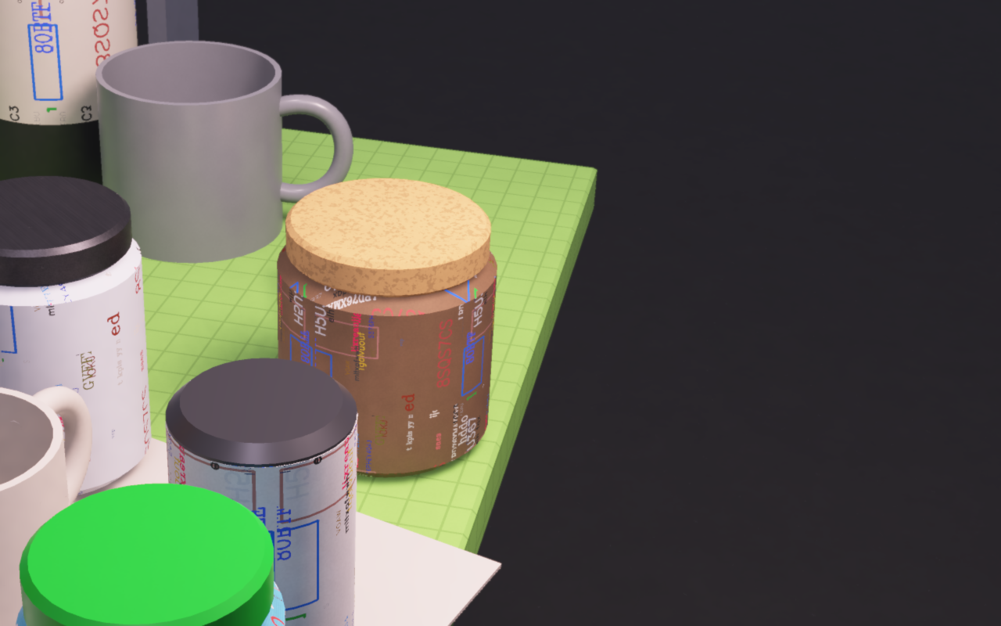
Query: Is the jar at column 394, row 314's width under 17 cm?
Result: Yep.
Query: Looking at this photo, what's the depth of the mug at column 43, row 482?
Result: 52.2 cm.
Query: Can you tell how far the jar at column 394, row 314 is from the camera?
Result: 61.9 cm.
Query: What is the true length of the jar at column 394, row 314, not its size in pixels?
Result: 12.3 cm.
